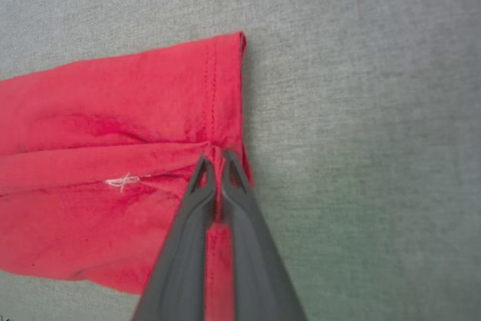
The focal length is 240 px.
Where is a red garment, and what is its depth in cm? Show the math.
Pixel: (52, 157)
Endpoints: (60, 66), (99, 283)
Size in the image = √((99 − 60)² + (283 − 66)²) = 220 px
Physical size ≈ 13.9 cm
Distance = focal length × physical size ÷ size in the image = 240 × 13.9 ÷ 220 = 15.2 cm
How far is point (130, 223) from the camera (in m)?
0.131
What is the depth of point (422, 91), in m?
0.094
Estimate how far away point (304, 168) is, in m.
0.107
